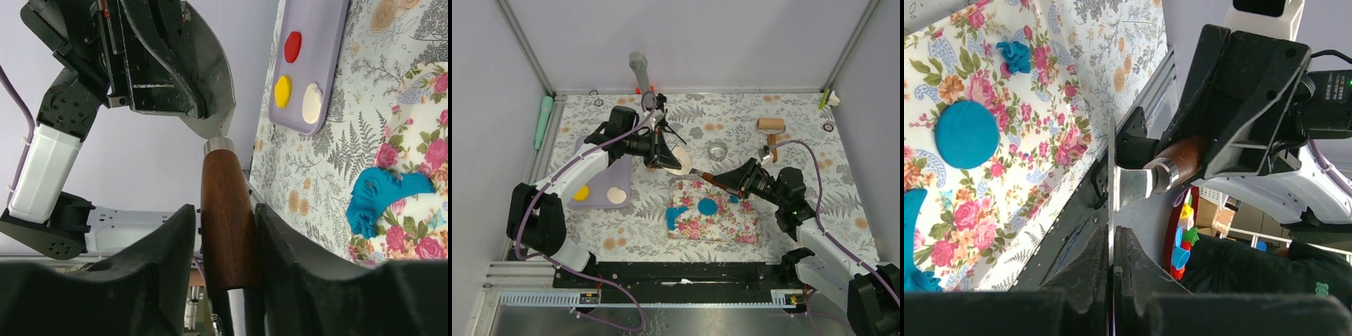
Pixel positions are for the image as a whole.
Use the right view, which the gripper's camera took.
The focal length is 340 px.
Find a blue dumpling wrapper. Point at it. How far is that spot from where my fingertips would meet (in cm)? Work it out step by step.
Where the fingertips would meet: pixel (1116, 235), depth: about 14.9 cm
Blue dumpling wrapper: pixel (966, 134), depth: about 30.4 cm
Forward = object depth - fingertip depth = 30.4 - 14.9 = 15.5 cm
Right of the fingertips: about -13.7 cm
Down from the fingertips: about -7.1 cm
Total distance = sqrt(forward^2 + right^2 + down^2) = sqrt(15.5^2 + (-13.7)^2 + (-7.1)^2) = 21.9 cm
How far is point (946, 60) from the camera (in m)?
0.279
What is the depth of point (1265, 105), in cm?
23.5
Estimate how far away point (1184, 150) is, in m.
0.219
